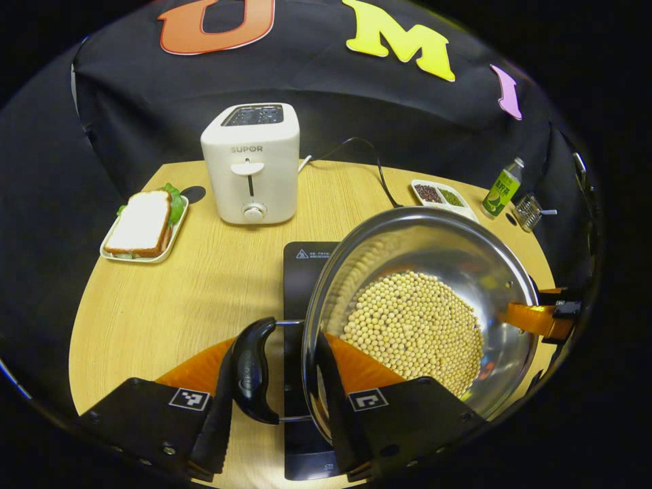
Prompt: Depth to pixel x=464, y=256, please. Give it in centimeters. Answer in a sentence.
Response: From the viewpoint of this photo, pixel x=464, y=256 is 21.9 cm away.

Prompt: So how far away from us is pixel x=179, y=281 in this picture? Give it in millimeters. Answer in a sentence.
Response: From where the picture was taken, pixel x=179, y=281 is about 222 mm away.

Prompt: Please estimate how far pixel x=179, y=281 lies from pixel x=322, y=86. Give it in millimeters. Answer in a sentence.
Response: In the real scene, pixel x=179, y=281 and pixel x=322, y=86 are separated by 515 mm, point to point.

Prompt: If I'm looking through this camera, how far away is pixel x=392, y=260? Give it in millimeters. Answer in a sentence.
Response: From the lens, pixel x=392, y=260 is about 218 mm away.

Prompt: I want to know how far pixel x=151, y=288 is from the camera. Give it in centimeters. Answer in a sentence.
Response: The z-distance from the camera to pixel x=151, y=288 is 20.4 cm.

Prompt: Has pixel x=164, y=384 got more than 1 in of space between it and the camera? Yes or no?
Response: yes

